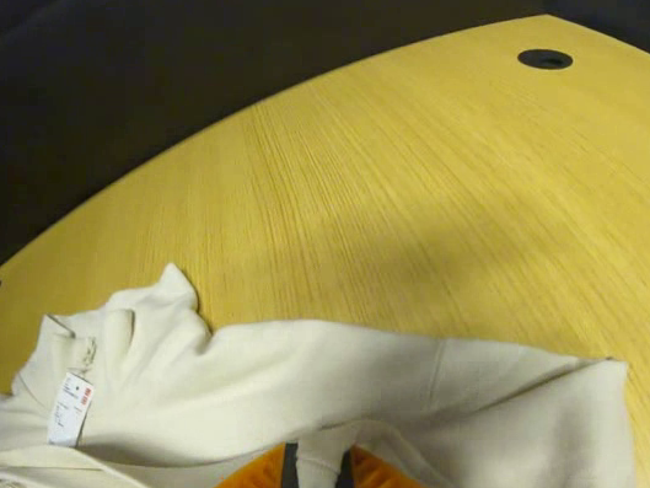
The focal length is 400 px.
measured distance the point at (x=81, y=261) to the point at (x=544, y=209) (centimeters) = 41.5
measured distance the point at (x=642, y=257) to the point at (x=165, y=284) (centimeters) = 31.0
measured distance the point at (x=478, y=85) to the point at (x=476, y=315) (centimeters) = 25.5
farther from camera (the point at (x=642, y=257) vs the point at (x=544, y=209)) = point at (x=544, y=209)
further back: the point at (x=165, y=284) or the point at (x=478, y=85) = point at (x=478, y=85)
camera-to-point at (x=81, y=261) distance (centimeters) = 35.7
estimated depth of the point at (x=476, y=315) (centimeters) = 18.4
